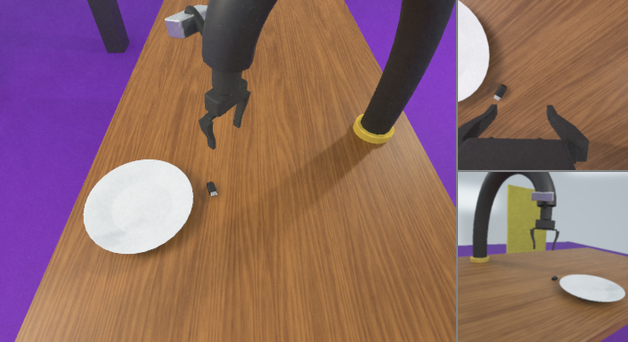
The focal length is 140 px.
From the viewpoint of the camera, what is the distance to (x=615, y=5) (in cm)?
27.3

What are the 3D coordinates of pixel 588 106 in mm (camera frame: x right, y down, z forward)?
(97, 47, 310)

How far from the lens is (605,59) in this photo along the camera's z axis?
0.958ft

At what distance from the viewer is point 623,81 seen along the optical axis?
306mm

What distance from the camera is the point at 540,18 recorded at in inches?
10.33

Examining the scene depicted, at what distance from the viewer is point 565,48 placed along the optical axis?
0.916ft

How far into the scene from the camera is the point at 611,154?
1.120 ft

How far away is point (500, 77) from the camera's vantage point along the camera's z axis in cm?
27.7

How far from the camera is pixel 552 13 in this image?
0.263 meters

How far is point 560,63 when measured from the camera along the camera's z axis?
28.4cm

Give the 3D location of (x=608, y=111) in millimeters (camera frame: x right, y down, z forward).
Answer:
(141, 58, 318)
